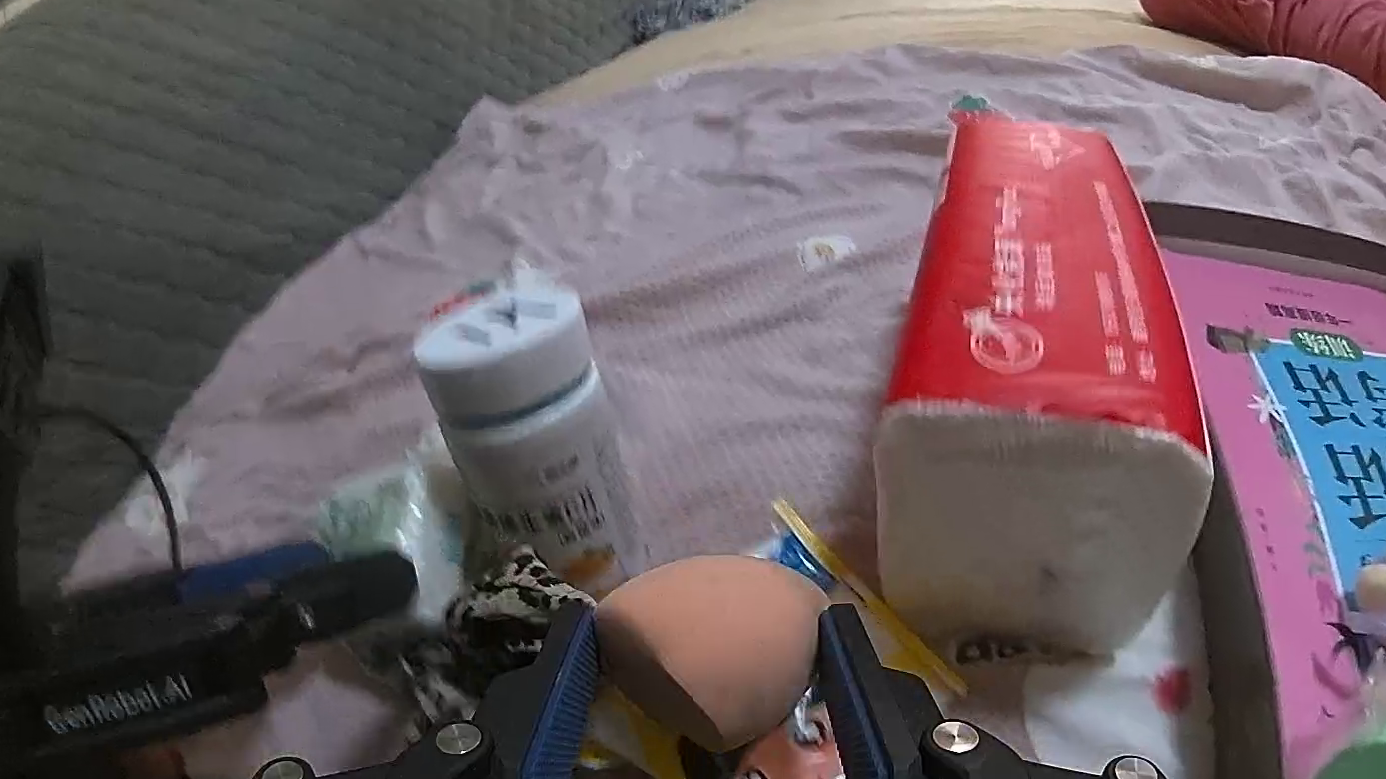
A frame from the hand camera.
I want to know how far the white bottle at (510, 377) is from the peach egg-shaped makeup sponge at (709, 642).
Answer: 0.084 m
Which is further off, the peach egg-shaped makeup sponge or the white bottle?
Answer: the white bottle
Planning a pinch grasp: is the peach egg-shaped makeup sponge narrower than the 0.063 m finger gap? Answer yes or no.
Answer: yes
